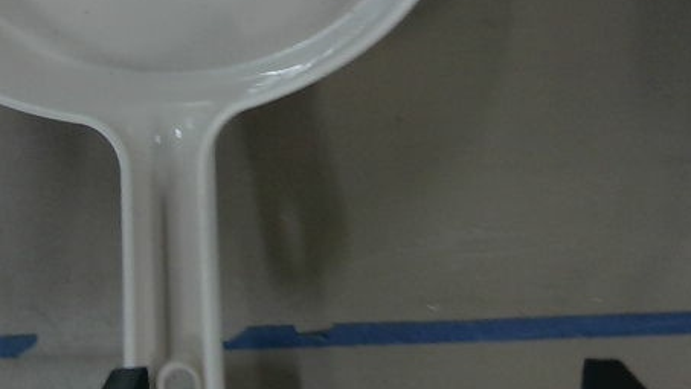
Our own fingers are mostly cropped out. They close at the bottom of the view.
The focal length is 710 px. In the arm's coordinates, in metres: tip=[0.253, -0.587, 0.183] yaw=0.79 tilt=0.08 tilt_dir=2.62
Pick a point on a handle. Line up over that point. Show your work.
Handle: at (157, 305)
Spot straight below the gripper: (344, 247)
Offset right in the image: about -0.063 m
Offset up in the image: about -0.005 m
Image right, in the arm's axes = (cos(yaw), sin(yaw)) = (cos(0.79), sin(0.79)) = (0.704, 0.710)
Image up, in the arm's axes = (-sin(yaw), cos(yaw)) = (-0.710, 0.704)
Move = offset right * image right + offset up * image up = -0.063 * (0.704, 0.710) + (-0.005) * (-0.710, 0.704) = (-0.041, -0.048) m
Target = tip + move = (0.253, -0.587) + (-0.041, -0.048) = (0.212, -0.635) m
Distance to move = sqrt((-0.041)^2 + (-0.048)^2) = 0.063 m
Already lined up (within 0.02 m)? 0.063 >= 0.02, so no
